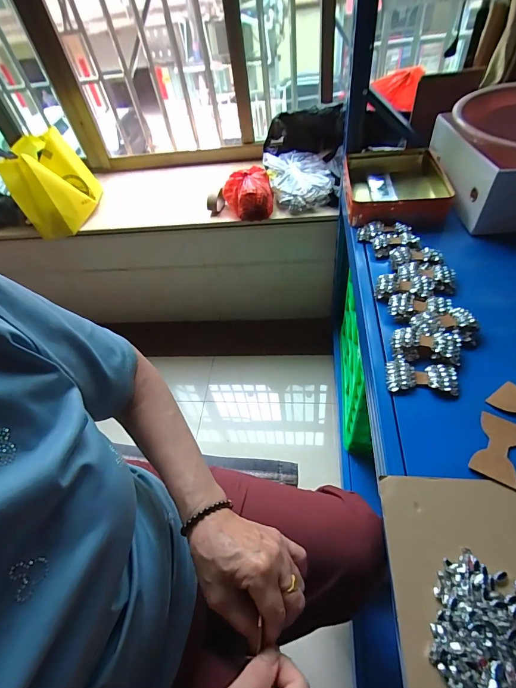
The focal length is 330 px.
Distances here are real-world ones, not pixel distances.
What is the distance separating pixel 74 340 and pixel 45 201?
1.10 m

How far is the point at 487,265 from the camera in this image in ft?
1.95

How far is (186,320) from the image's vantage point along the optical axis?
153.4 centimetres

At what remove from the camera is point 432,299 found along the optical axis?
51.8 centimetres

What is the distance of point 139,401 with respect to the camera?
35.9 cm

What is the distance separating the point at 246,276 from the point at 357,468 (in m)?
0.80

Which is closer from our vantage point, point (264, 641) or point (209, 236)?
point (264, 641)

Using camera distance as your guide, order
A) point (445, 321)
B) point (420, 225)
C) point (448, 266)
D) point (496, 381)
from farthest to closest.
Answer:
point (420, 225) → point (448, 266) → point (445, 321) → point (496, 381)

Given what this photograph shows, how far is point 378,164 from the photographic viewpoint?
0.84m

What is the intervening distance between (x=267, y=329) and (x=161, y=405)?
3.662 ft

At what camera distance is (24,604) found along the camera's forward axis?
182 millimetres

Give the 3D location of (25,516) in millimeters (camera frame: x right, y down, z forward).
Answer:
(-125, 93, 181)

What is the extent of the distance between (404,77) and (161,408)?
1.34 metres

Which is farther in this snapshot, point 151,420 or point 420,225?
point 420,225

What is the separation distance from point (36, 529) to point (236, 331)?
129.8 centimetres

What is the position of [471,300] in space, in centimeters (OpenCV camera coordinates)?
(34.5, -7.0, 53.4)

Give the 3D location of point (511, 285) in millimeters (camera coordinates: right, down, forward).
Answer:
(427, -98, 556)

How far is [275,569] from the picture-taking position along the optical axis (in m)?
0.28

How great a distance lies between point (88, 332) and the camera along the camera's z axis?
12.02 inches

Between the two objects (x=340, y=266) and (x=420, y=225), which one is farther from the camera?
(x=340, y=266)

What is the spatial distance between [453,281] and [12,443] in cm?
61.5

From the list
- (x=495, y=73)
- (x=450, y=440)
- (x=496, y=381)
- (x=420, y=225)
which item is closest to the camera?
(x=450, y=440)

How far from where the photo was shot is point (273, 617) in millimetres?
265
